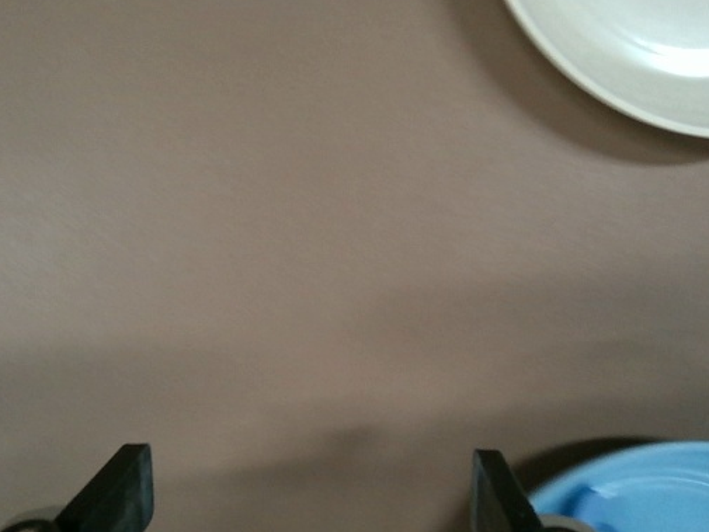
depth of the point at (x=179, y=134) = 21.8 cm
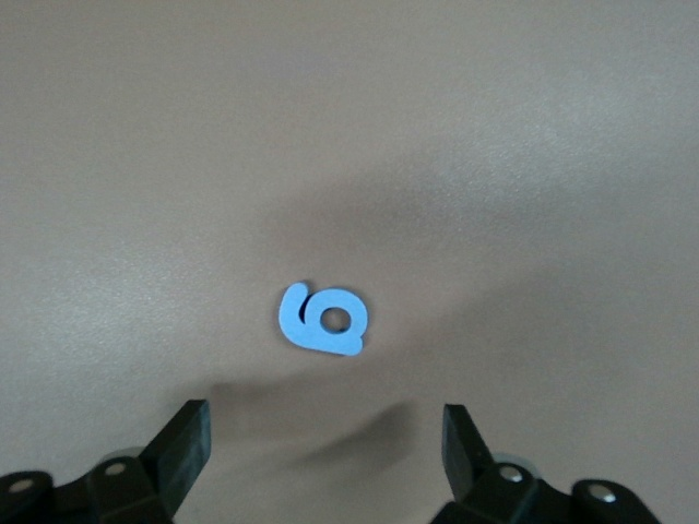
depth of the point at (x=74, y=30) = 15.9 cm
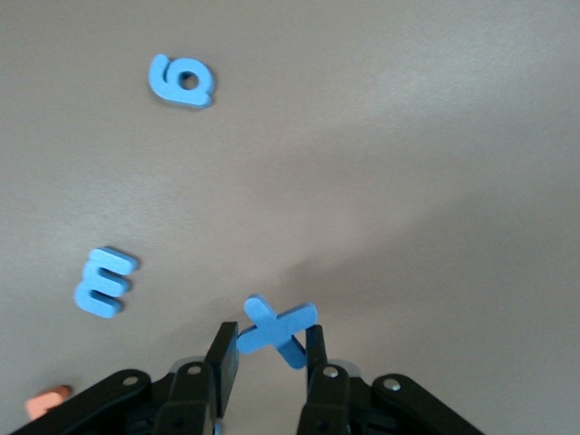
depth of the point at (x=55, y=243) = 20.3 cm
